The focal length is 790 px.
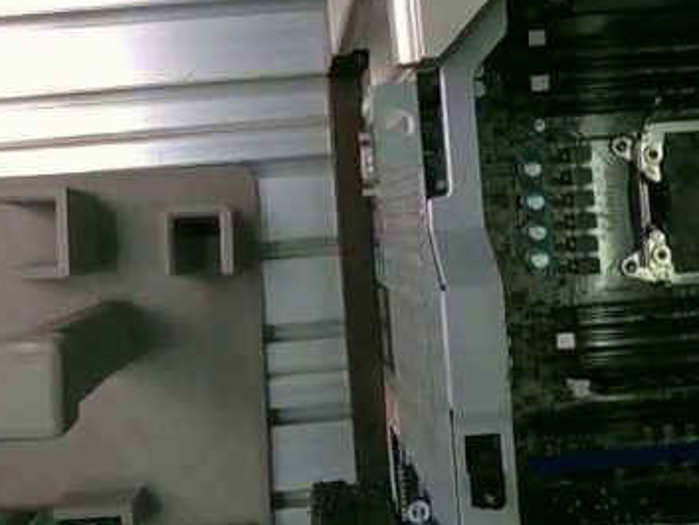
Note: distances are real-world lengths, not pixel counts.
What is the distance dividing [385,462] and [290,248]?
4.26 inches

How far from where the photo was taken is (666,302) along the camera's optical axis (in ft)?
1.22

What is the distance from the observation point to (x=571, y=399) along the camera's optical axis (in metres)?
0.37

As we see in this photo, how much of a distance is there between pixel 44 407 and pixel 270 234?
167mm

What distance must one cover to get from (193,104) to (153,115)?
0.065 ft

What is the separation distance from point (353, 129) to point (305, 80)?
39 mm

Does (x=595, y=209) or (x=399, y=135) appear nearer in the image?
(x=399, y=135)

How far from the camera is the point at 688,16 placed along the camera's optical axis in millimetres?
367

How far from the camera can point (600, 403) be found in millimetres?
372

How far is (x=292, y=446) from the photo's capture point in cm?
38.2

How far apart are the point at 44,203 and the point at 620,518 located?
268 millimetres

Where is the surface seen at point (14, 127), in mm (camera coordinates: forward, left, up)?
(365, 161, 65)

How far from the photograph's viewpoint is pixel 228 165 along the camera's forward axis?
14.55 inches

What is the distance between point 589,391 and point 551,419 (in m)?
0.02

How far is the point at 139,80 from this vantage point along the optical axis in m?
0.37

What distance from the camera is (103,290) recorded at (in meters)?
0.37

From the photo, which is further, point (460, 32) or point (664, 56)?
point (664, 56)

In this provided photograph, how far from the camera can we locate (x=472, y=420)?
0.21 m

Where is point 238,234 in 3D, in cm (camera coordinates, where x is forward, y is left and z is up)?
(36.9, 5.3, 1.3)

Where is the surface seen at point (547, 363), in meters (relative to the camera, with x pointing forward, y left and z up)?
(0.367, -0.090, -0.045)

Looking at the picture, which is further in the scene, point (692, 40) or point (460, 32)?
point (692, 40)
